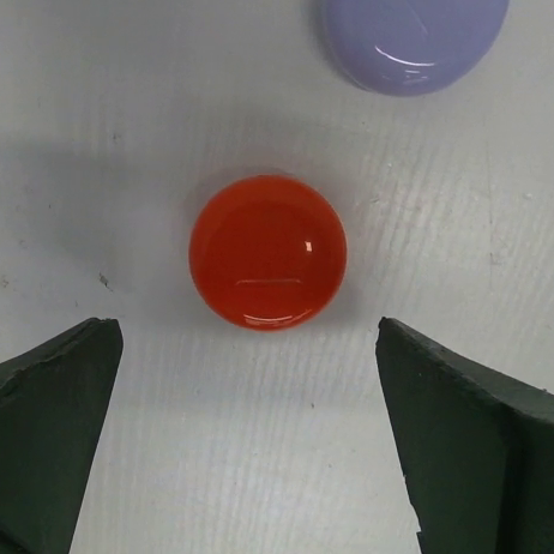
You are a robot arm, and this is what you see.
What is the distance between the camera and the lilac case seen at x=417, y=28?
Somewhere near 123mm.
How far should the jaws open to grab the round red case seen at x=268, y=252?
Around 48mm, I'd say.
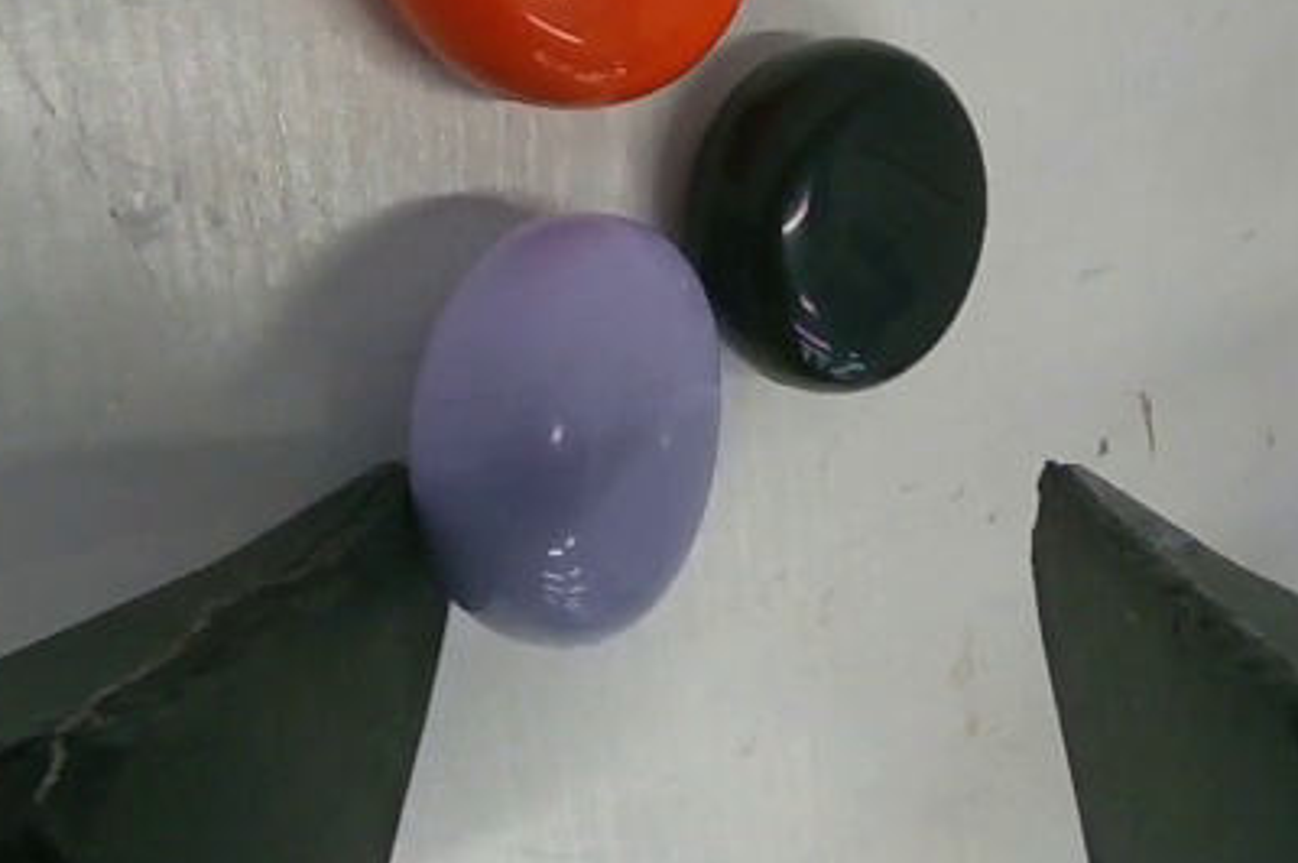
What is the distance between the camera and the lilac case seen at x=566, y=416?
Somewhere near 130mm.
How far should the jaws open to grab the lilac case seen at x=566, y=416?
Around 35mm, I'd say.
